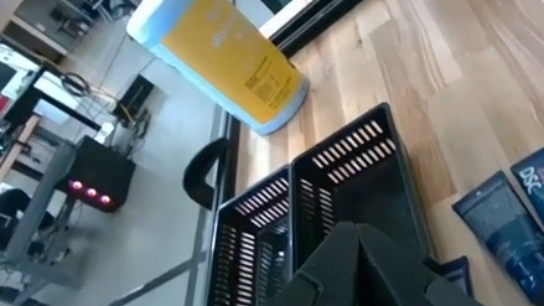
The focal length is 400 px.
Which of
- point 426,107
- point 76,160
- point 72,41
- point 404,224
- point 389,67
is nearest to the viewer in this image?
point 404,224

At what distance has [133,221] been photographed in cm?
328.1

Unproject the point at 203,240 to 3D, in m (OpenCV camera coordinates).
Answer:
(-0.384, 0.509, 2.340)

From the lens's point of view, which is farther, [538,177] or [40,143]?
[40,143]

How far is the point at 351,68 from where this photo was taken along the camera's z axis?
0.515m

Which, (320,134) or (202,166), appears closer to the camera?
(320,134)

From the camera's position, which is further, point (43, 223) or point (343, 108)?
point (43, 223)

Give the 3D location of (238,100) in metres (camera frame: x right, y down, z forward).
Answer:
(-0.041, -0.066, 0.528)

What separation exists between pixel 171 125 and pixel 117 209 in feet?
2.883

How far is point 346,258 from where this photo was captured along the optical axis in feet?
0.259

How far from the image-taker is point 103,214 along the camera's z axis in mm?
3814

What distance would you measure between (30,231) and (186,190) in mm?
3346

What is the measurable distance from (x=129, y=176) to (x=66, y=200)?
23.47 inches

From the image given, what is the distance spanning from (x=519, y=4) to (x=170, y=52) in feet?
1.209

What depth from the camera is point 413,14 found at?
1.574ft

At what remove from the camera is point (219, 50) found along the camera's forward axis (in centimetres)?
48.7

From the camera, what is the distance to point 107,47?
544.7 cm

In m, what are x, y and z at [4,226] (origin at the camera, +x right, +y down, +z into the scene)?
(-2.104, 0.589, 3.389)

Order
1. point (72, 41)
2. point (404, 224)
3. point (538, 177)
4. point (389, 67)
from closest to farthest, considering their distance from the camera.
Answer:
point (538, 177), point (404, 224), point (389, 67), point (72, 41)

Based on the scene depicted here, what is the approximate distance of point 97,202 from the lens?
356.2 centimetres

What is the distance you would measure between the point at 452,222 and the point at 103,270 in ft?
10.863

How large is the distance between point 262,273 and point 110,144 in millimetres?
4361

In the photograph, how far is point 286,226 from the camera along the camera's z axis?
440mm
